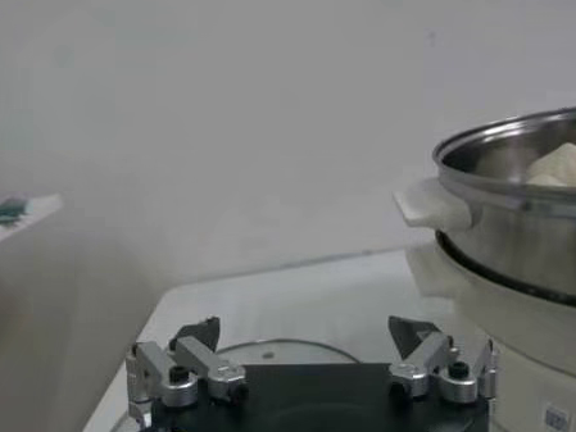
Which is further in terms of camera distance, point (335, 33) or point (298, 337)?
point (335, 33)

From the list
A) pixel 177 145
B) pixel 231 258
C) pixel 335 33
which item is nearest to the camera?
pixel 335 33

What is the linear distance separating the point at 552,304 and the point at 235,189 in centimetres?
51.1

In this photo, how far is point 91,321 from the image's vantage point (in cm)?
76.9

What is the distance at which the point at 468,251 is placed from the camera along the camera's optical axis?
0.313m

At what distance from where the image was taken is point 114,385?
1.641ft

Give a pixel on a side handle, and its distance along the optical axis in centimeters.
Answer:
[432,204], 31.8 centimeters

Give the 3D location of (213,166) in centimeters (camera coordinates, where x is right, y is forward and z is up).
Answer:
(-12.0, 67.9, 8.0)

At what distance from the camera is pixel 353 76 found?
2.083ft

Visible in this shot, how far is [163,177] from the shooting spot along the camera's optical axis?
0.685 metres

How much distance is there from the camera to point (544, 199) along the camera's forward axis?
242mm

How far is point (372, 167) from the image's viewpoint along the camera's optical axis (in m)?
0.678

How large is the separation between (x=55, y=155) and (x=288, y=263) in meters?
0.419

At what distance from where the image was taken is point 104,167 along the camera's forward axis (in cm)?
68.0

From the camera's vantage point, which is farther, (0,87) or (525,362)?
(0,87)

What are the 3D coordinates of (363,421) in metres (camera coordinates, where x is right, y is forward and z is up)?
(0.025, 0.137, -0.067)

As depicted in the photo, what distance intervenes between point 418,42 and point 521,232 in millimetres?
446

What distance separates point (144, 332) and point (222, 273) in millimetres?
174
